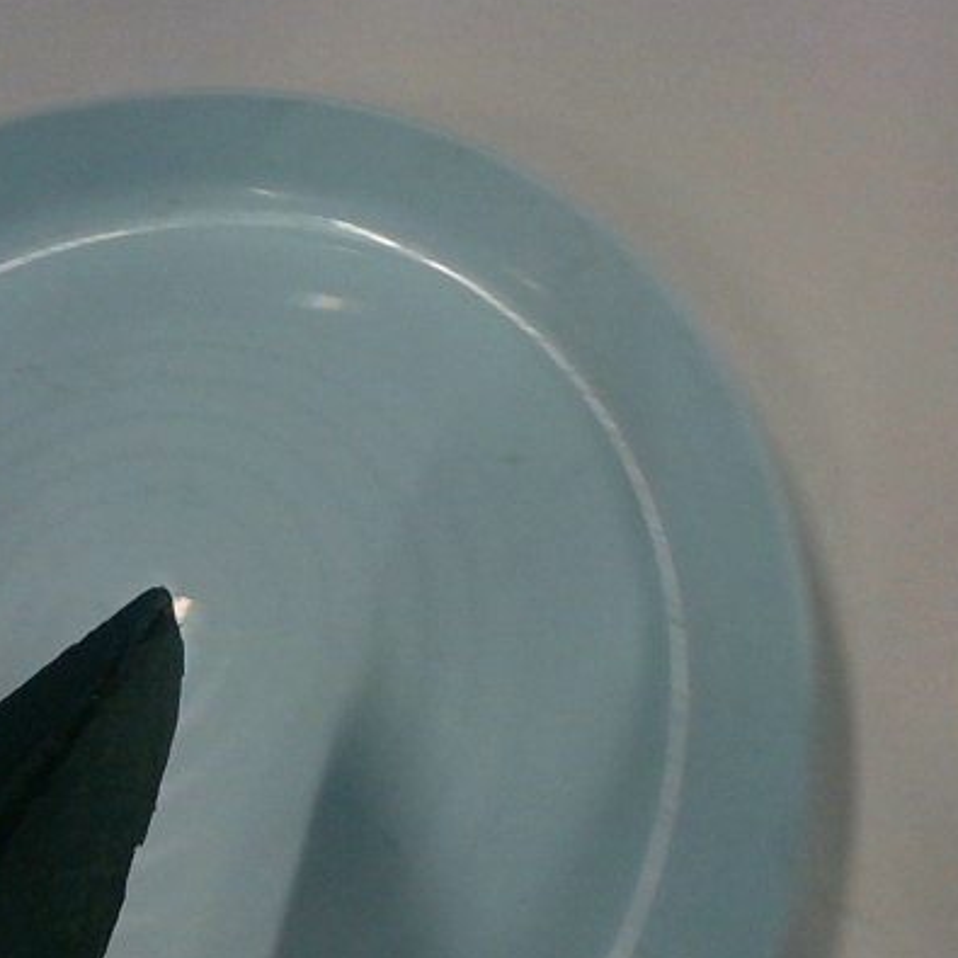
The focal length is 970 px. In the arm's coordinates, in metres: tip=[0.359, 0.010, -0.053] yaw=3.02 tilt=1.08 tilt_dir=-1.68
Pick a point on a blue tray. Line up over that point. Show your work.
Blue tray: pixel (311, 532)
Spot straight below the gripper: (569, 716)
Error right in the picture ≈ -0.039 m
Error up in the picture ≈ 0.027 m
Picture right, in the arm's axes = (cos(yaw), sin(yaw)) = (cos(3.02), sin(3.02)) = (-0.993, 0.121)
Picture up, in the arm's axes = (-sin(yaw), cos(yaw)) = (-0.121, -0.993)
Move = error right × picture right + error up × picture up = -0.039 × (-0.993, 0.121) + 0.027 × (-0.121, -0.993) = (0.035, -0.032) m
Target = tip + move = (0.359, 0.010) + (0.035, -0.032) = (0.394, -0.022) m
Length of the move = √(0.035² + (-0.032)²) = 0.047 m
Already lined up (within 0.02 m)? 0.047 ≥ 0.02, so no
